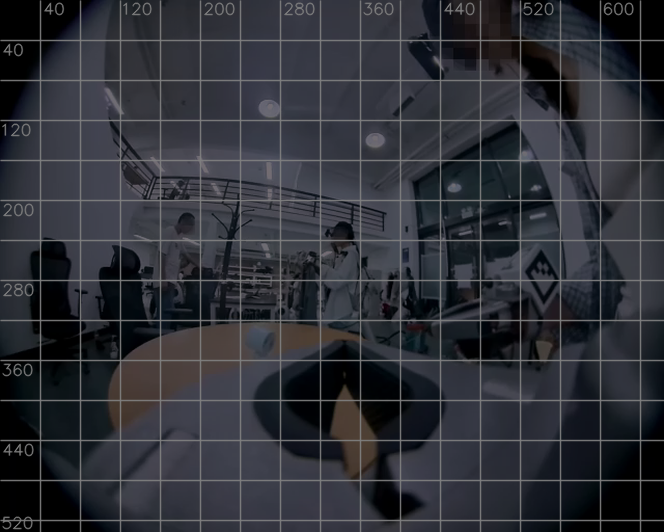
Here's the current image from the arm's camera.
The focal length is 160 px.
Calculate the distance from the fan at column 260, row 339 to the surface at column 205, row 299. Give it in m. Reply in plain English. approx 1.92m
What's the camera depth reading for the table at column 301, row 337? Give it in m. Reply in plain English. The table at column 301, row 337 sits about 0.74m away.
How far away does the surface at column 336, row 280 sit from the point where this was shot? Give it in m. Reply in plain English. 1.35m or so.
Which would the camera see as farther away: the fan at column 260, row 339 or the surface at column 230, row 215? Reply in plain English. The surface at column 230, row 215 is deeper.
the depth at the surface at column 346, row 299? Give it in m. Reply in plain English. Depth: 1.51m.
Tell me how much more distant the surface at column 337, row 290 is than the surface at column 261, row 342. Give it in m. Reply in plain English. That's about 1.07m.
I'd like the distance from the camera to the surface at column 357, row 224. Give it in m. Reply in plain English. It's roughly 5.13m from the lens.
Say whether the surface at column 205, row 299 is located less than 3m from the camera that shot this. yes
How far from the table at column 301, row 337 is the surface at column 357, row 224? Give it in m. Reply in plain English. Around 4.78m.
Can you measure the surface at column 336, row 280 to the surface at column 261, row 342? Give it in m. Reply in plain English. Looks like 0.99m.
